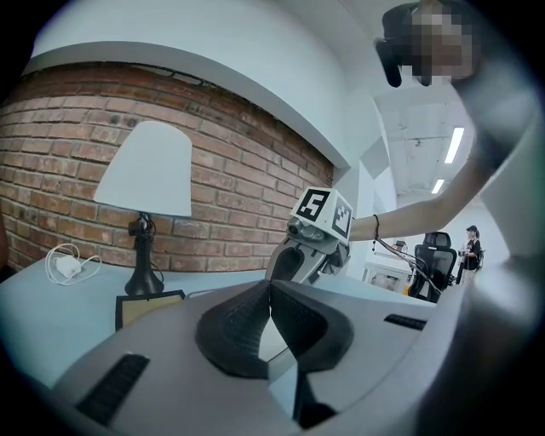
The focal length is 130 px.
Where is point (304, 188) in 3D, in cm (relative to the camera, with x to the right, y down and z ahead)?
(18.3, -15.9, 67.6)

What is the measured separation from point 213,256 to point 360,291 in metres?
0.601

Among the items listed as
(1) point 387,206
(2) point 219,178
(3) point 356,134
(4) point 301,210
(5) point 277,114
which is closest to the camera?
(4) point 301,210

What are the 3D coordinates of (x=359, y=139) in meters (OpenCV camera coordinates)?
(0.608, -0.538, 0.696)

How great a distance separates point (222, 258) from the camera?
44.4 cm

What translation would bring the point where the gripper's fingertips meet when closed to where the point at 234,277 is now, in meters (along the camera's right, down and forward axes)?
(-0.138, 0.162, 0.326)

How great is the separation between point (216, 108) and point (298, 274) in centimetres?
57.7

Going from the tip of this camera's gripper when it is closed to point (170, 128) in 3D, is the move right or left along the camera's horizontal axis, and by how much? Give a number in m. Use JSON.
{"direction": "left", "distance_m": 0.198}

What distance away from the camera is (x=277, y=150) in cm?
55.0

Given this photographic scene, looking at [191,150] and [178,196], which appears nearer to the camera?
[178,196]

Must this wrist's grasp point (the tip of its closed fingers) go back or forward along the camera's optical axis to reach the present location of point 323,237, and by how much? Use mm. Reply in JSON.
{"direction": "forward", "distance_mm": 74}

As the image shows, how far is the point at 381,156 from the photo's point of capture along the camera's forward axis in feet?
2.344

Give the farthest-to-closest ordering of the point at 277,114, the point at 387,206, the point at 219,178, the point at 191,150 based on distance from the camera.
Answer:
1. the point at 387,206
2. the point at 277,114
3. the point at 219,178
4. the point at 191,150

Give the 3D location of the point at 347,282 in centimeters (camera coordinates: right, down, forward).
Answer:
(37.3, 31.5, 53.8)

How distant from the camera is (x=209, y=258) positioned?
416 millimetres

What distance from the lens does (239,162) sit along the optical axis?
45.3 cm

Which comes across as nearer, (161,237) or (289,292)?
(289,292)

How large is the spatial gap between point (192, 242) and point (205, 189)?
0.178 m

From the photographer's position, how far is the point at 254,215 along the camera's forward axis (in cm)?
50.9

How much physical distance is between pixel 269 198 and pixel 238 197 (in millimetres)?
139

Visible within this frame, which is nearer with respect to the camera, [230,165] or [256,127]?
[230,165]

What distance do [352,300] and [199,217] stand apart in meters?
0.433

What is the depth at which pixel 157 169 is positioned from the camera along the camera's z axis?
17.2cm

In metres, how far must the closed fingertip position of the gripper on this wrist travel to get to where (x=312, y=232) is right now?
0.104

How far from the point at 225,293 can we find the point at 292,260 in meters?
0.159

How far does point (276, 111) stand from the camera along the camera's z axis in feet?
1.431

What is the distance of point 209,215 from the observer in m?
0.406
